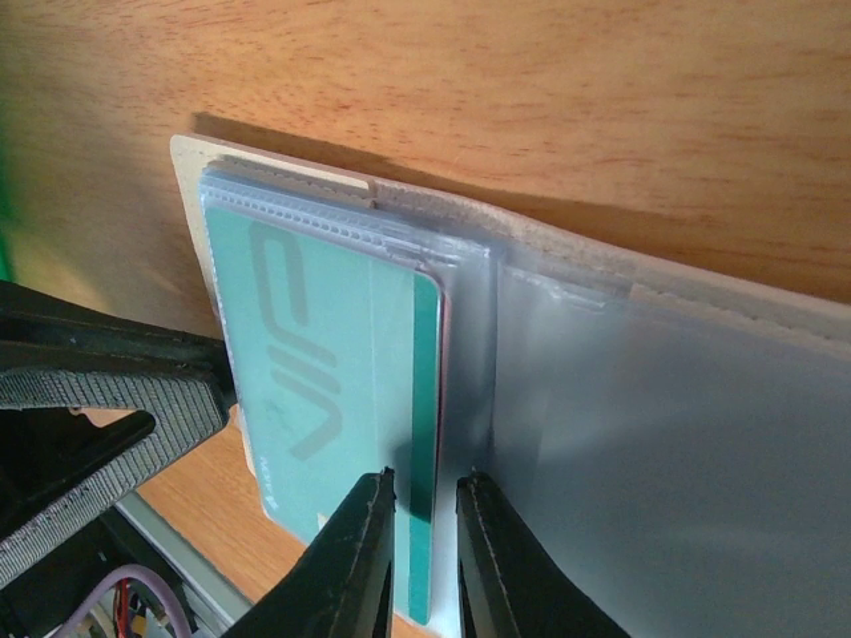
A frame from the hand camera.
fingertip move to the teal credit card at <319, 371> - 2.0 cm left, 1.9 cm up and 1.4 cm forward
